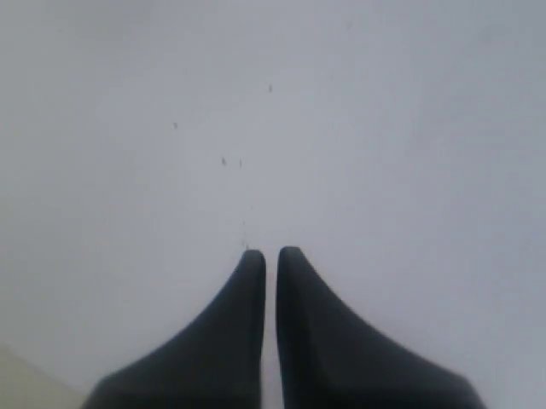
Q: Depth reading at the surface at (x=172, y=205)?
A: 62.0 cm.
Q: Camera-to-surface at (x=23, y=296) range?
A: 63.5 cm.
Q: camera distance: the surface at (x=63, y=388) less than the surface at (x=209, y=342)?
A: No.
